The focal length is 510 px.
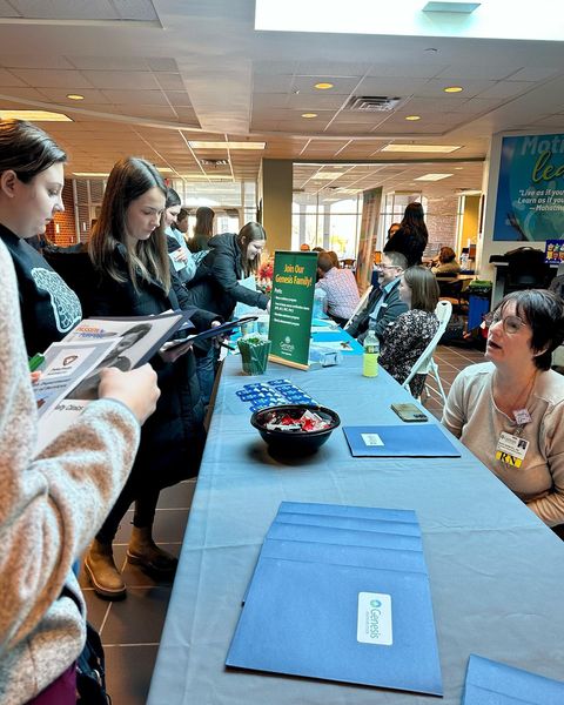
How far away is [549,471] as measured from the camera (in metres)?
1.51

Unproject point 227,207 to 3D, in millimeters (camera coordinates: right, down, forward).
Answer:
(-2411, -6402, 22641)

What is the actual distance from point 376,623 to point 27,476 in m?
0.54

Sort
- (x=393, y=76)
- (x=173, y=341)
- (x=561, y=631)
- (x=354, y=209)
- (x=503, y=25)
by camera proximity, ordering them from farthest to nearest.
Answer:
1. (x=354, y=209)
2. (x=393, y=76)
3. (x=503, y=25)
4. (x=173, y=341)
5. (x=561, y=631)

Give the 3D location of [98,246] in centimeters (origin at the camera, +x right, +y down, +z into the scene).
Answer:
(-62, -36, 172)

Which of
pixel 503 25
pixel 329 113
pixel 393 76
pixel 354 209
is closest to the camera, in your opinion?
pixel 503 25

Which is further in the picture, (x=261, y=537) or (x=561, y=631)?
(x=261, y=537)

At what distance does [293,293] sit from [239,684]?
5.76 ft

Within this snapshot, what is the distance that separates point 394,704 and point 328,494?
0.53 m

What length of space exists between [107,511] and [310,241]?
1800 centimetres

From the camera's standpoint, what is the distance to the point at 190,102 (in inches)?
242

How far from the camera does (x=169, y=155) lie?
396 inches

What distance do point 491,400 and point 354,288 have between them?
10.8ft

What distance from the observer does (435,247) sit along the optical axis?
2034cm

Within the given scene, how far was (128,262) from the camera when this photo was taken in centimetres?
174

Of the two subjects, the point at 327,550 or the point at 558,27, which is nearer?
the point at 327,550

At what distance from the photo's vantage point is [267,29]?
3.88 metres

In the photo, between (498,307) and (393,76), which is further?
(393,76)

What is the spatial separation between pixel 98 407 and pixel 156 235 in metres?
1.48

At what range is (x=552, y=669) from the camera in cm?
70

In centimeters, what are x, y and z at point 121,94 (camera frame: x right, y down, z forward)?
(-181, -291, 579)

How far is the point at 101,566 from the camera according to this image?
6.45 feet

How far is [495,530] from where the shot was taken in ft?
3.38
